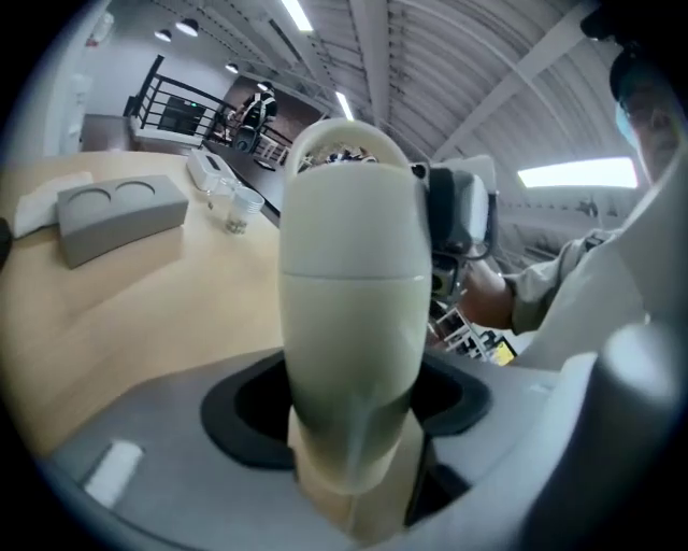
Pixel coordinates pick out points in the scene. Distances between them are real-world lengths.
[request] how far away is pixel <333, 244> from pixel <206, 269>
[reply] Estimated: 12.8 in.
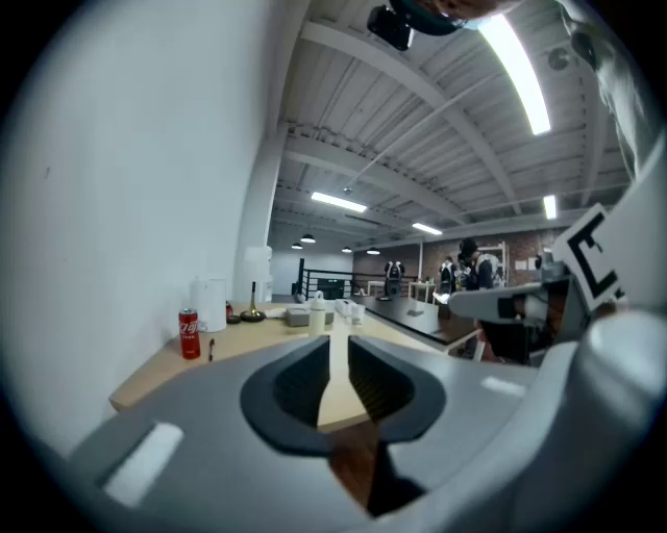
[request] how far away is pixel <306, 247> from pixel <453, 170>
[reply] Estimated: 169.2 in.
